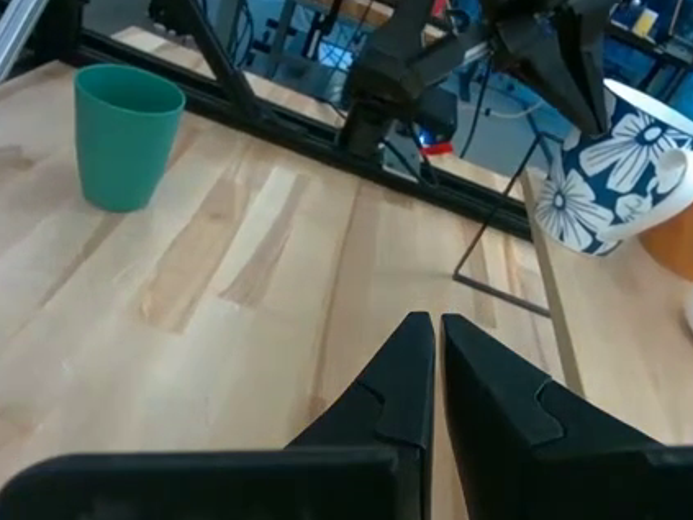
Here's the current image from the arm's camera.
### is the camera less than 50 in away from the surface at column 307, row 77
No.

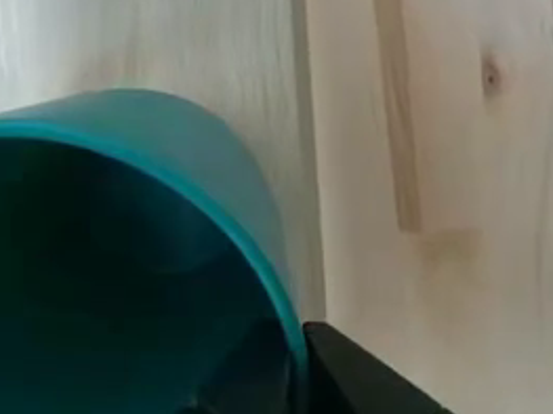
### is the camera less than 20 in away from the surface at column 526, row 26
Yes.

